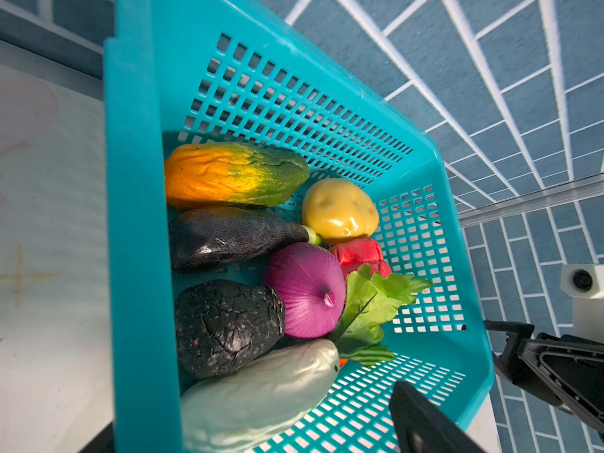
Question: Which of these two is further from the camera: the black rough fruit at pixel (226,325), the surface at (471,157)?
Answer: The surface at (471,157)

Question: Depth check: is the surface at (105,36) in front of the surface at (573,29) from the camera's point of view?
Answer: Yes

Question: Measure how far the surface at (424,104) and the black rough fruit at pixel (226,325) are from each other.
Answer: 28 cm

Question: Could you work out the distance between the surface at (105,36) and the surface at (300,176)?
Answer: 16 cm

